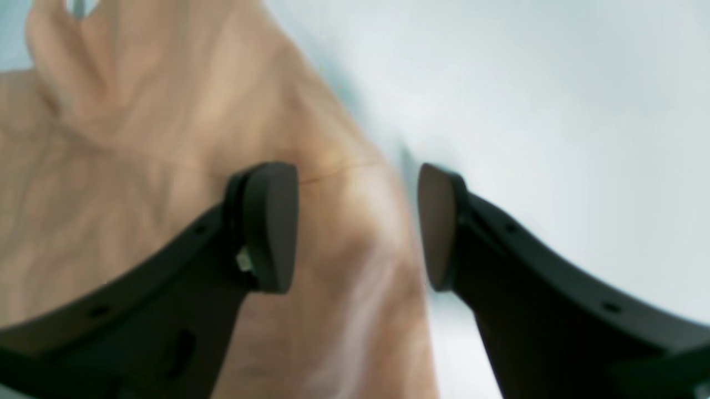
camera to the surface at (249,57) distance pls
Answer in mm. The depth is 188 millimeters.
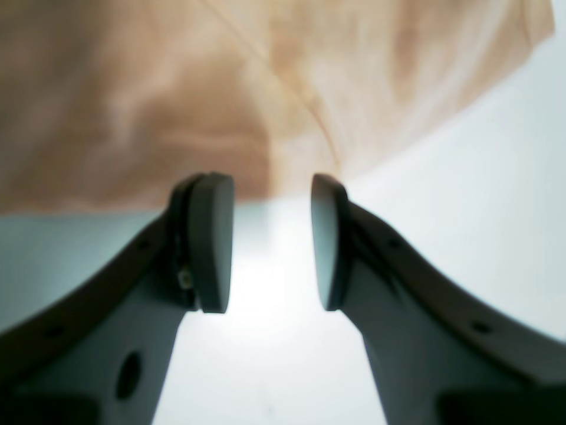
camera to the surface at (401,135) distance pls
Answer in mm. The depth is 201 millimeters.
